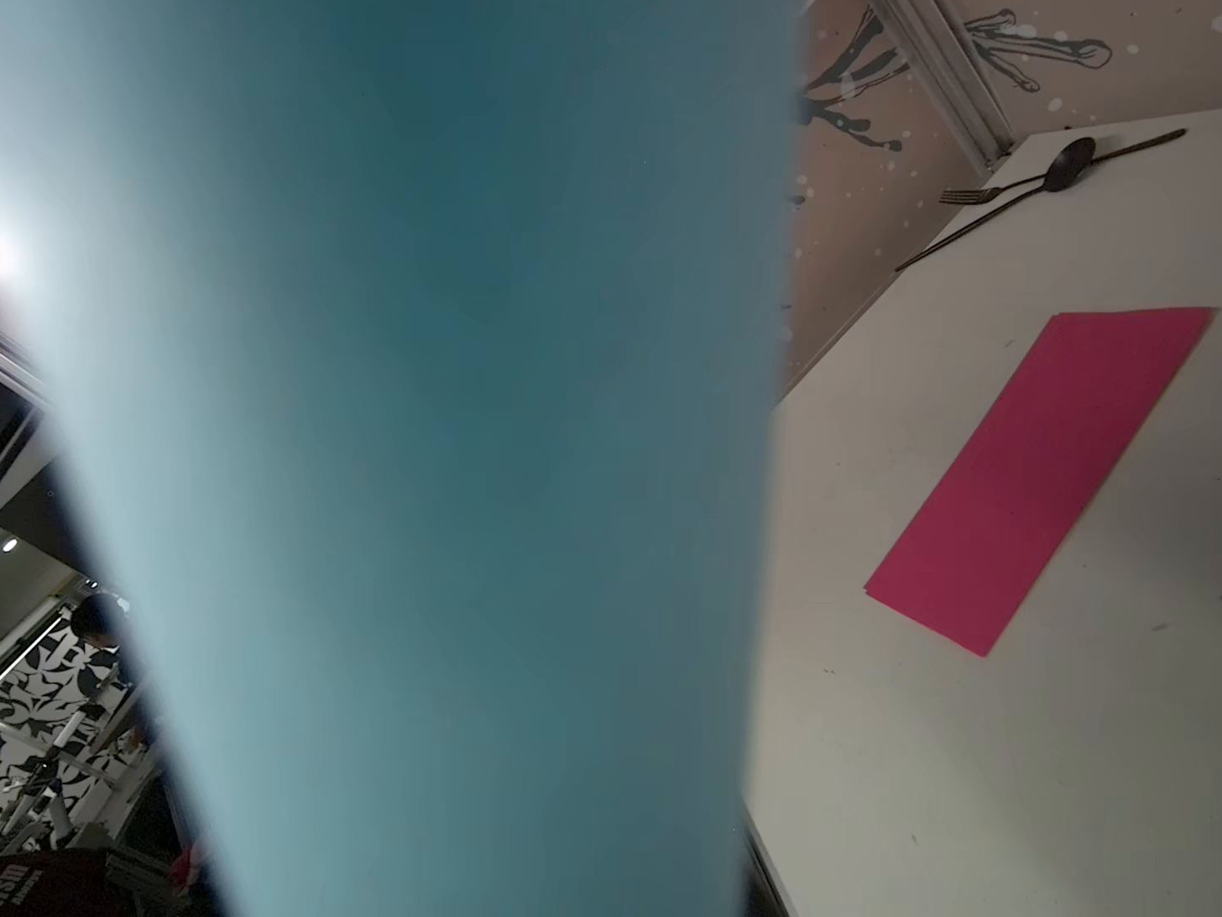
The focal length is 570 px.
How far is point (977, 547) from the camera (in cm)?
44.2
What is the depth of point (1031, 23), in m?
0.63
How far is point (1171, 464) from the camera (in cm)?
37.9
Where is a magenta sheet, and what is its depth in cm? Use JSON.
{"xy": [1041, 477], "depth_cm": 43.7}
